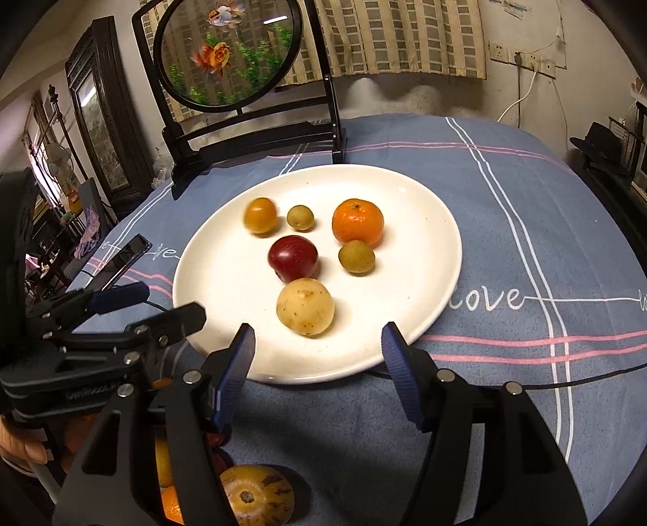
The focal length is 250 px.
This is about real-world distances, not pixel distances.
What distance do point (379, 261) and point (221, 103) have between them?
1.345ft

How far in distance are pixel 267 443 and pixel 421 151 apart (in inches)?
15.57

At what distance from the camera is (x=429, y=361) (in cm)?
8.5

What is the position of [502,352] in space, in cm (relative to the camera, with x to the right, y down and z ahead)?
(12.3, 6.0, 12.7)

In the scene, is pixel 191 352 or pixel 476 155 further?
pixel 476 155

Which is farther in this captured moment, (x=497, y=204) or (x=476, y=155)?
(x=476, y=155)

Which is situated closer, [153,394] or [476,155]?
[153,394]

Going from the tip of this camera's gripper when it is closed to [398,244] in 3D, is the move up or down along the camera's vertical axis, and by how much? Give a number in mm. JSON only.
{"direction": "up", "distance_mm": 53}

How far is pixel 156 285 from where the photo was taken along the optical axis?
0.24 m

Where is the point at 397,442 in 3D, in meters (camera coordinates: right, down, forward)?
(0.044, 0.103, 0.111)

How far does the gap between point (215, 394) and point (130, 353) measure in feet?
0.13

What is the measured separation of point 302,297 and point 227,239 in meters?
0.15

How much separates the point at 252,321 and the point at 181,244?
18.2 cm

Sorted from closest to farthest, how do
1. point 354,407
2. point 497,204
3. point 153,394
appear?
point 153,394 → point 354,407 → point 497,204

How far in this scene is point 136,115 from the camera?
103.5 centimetres

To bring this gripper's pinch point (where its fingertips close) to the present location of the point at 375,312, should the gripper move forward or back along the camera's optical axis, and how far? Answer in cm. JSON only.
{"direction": "forward", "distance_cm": 4.3}

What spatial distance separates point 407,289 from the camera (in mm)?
178

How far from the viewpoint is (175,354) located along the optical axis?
0.593ft

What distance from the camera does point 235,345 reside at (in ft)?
0.31

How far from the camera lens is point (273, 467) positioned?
113 millimetres

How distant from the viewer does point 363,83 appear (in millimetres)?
792

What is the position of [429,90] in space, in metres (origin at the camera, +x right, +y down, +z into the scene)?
(0.432, -0.682, 0.735)

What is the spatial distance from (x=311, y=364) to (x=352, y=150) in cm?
35.0

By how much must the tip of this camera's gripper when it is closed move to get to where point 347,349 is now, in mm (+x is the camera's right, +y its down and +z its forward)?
(17, 19, 26)

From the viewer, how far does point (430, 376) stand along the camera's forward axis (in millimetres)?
77

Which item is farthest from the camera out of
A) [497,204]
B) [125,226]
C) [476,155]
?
[125,226]

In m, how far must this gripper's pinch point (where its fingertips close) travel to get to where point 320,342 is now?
0.04
